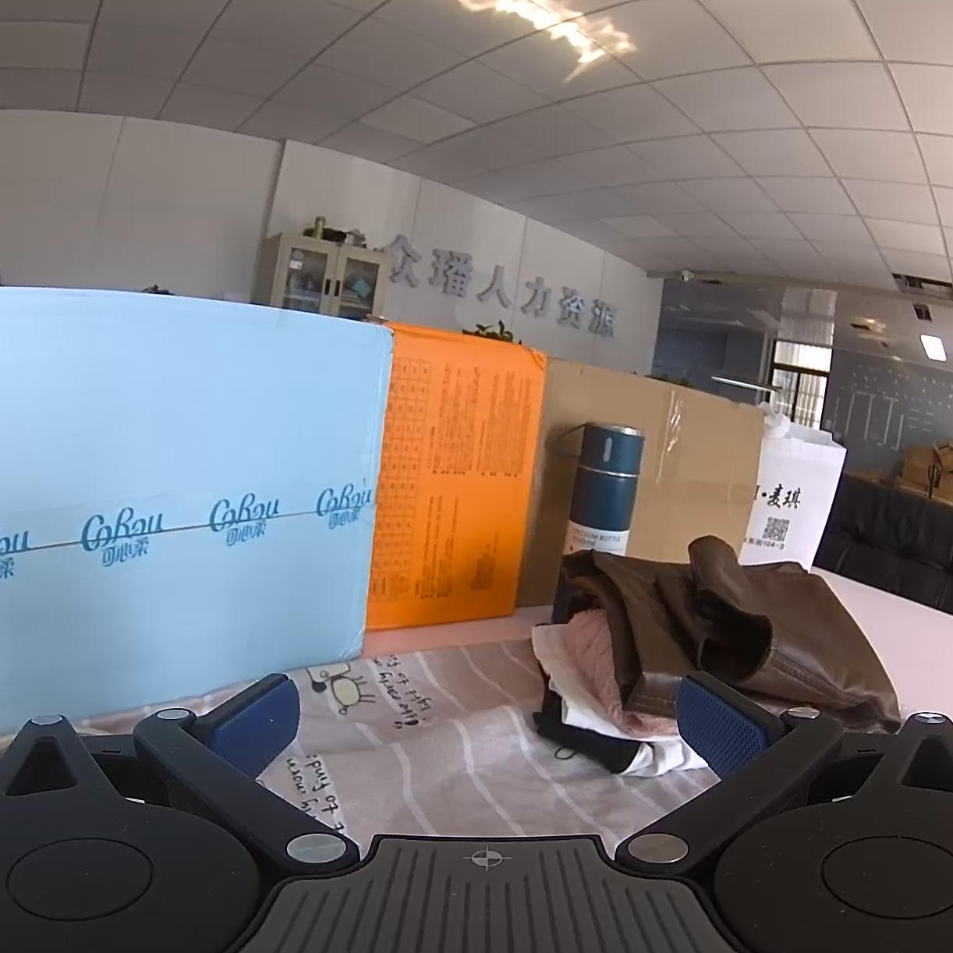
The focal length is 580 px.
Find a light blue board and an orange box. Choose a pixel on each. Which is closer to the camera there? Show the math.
Light blue board: pixel (113, 500), depth ~ 28.0 cm
Orange box: pixel (456, 484), depth ~ 55.4 cm
Compare the depths: 28.0 < 55.4
Closer to the camera: light blue board
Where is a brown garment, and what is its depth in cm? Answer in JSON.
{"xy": [745, 625], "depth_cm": 35.3}
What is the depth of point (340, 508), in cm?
42.5
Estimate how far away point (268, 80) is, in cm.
233.7
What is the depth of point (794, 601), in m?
0.45
